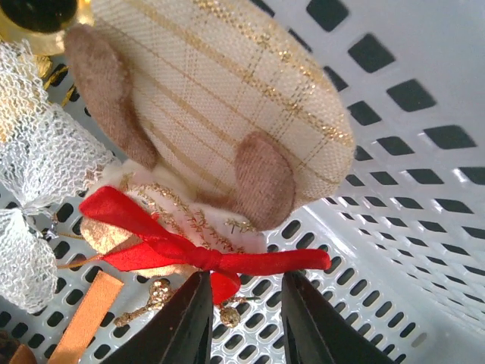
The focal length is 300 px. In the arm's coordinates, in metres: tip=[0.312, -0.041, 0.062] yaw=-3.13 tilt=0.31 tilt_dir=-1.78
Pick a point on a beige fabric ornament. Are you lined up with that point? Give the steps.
Beige fabric ornament: at (220, 106)
Where the gripper would land: (246, 278)
Error right in the image ~ -0.007 m
Error up in the image ~ 0.055 m
Image right, in the arm's axes = (cos(yaw), sin(yaw)) = (cos(-3.13), sin(-3.13)) = (-1.000, -0.012)
Image up, in the arm's axes = (-sin(yaw), cos(yaw)) = (0.012, -1.000)
Move = error right * image right + error up * image up = -0.007 * (-1.000, -0.012) + 0.055 * (0.012, -1.000) = (0.008, -0.055) m
Target = tip + move = (0.312, -0.041) + (0.008, -0.055) = (0.320, -0.096) m
Length of the move = sqrt(0.008**2 + (-0.055)**2) = 0.056 m
Lined up (within 0.02 m)? 0.056 >= 0.02, so no
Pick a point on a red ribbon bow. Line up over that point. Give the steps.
Red ribbon bow: at (189, 247)
Where the gripper would land: (246, 278)
Error right in the image ~ -0.018 m
Error up in the image ~ 0.014 m
Image right, in the arm's axes = (cos(yaw), sin(yaw)) = (cos(-3.13), sin(-3.13)) = (-1.000, -0.012)
Image up, in the arm's axes = (-sin(yaw), cos(yaw)) = (0.012, -1.000)
Move = error right * image right + error up * image up = -0.018 * (-1.000, -0.012) + 0.014 * (0.012, -1.000) = (0.018, -0.014) m
Target = tip + move = (0.312, -0.041) + (0.018, -0.014) = (0.330, -0.055) m
Length of the move = sqrt(0.018**2 + (-0.014)**2) = 0.023 m
Already lined up (within 0.02 m)? 0.023 >= 0.02, so no
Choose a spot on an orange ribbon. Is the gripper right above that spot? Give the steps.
Orange ribbon: at (82, 318)
Where the gripper would land: (246, 278)
Error right in the image ~ -0.077 m
Error up in the image ~ -0.038 m
Image right, in the arm's axes = (cos(yaw), sin(yaw)) = (cos(-3.13), sin(-3.13)) = (-1.000, -0.012)
Image up, in the arm's axes = (-sin(yaw), cos(yaw)) = (0.012, -1.000)
Move = error right * image right + error up * image up = -0.077 * (-1.000, -0.012) + (-0.038) * (0.012, -1.000) = (0.077, 0.039) m
Target = tip + move = (0.312, -0.041) + (0.077, 0.039) = (0.389, -0.002) m
Length of the move = sqrt(0.077**2 + 0.039**2) = 0.086 m
Lined up (within 0.02 m)? 0.086 >= 0.02, so no
